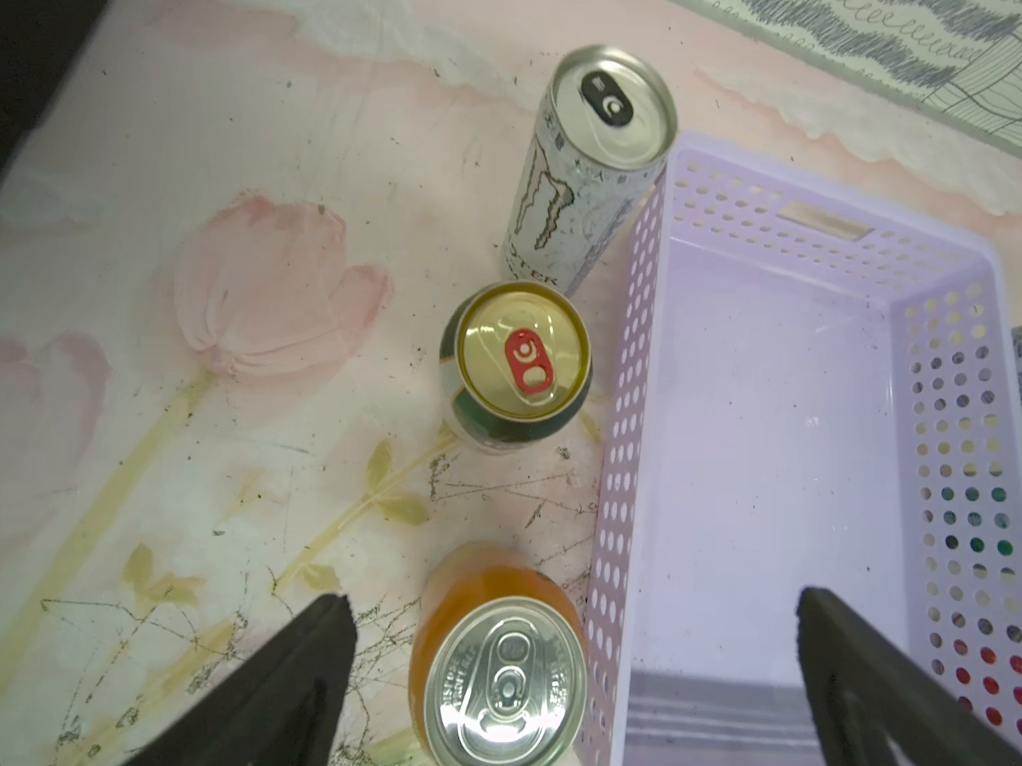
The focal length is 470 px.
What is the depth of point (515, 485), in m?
0.282
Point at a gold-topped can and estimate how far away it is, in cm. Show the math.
Position in the image: (515, 347)
Edge pixels: (441, 373), (591, 359)
Size in pixels = √((591 - 441)² + (373 - 359)²) = 151 px
Real size ≈ 5.9 cm
Distance from the camera = focal length · real size / size in pixels = 470 · 5.9 / 151 = 18.4 cm
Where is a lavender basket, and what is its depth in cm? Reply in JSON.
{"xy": [815, 439], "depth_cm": 34.5}
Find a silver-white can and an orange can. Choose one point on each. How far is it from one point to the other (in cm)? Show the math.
Silver-white can: at (607, 126), depth ≈ 18.5 cm
Orange can: at (497, 675), depth ≈ 15.5 cm
Gap across the image ≈ 18.9 cm
Depth gap = 18.5 - 15.5 = 3.0 cm
Straight-line distance = √(gap across the image² + depth gap²) = √(18.9² + 3.0²) = 19.1 cm
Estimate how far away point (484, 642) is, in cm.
15.6
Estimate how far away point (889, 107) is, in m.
0.465
